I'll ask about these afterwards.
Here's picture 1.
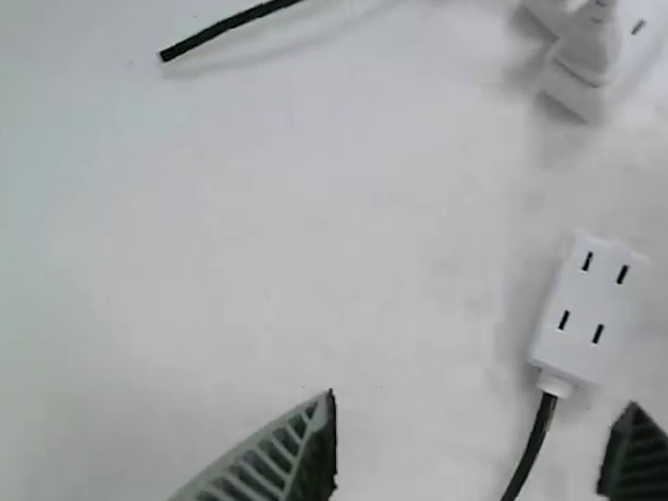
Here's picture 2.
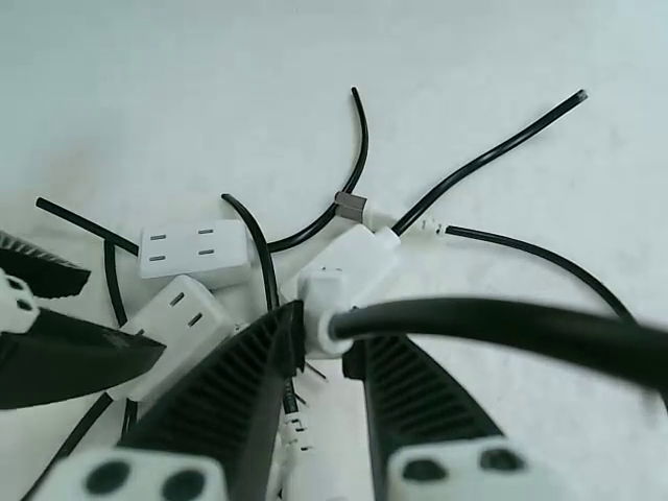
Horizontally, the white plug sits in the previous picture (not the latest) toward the right.
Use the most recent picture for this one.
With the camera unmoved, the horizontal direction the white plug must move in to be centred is right.
